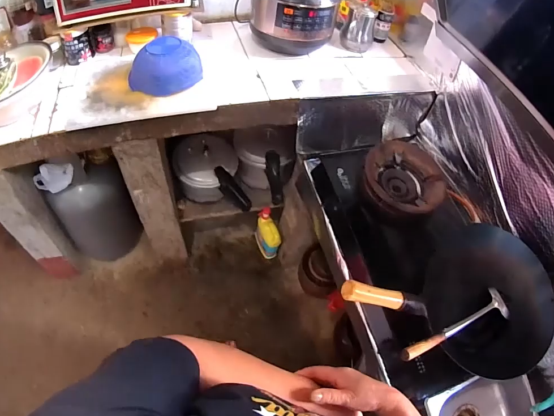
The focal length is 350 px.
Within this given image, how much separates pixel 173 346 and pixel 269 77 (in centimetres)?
81.2

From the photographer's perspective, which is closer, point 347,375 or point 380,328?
point 347,375

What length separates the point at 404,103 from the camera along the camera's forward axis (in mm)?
1068

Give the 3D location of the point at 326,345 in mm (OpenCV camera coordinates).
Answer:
(212, 609, 1437)

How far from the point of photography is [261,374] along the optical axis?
0.413 meters

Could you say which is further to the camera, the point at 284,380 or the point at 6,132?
the point at 6,132

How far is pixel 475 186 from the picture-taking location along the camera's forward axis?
3.209 feet

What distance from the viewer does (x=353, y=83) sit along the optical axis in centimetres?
111.3

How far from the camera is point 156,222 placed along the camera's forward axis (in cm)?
124.6

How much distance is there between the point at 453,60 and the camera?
3.047 ft

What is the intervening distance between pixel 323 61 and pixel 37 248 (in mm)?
1326

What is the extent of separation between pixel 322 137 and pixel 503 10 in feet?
2.734

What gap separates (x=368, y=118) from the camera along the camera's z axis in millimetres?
1059

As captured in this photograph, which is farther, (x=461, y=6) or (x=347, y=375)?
(x=461, y=6)

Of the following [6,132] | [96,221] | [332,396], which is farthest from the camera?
[96,221]

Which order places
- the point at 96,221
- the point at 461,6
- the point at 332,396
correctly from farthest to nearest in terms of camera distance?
the point at 96,221 > the point at 461,6 > the point at 332,396

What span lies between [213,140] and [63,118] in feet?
1.927

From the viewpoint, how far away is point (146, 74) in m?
0.815

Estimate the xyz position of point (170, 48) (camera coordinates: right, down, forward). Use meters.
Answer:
(-0.283, -0.413, 0.814)

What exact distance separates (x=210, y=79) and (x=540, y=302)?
107.5 cm

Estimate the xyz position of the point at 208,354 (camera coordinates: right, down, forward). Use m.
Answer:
(-0.080, 0.176, 0.383)

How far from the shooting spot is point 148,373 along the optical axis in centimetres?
27.7

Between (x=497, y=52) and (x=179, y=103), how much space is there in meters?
1.109
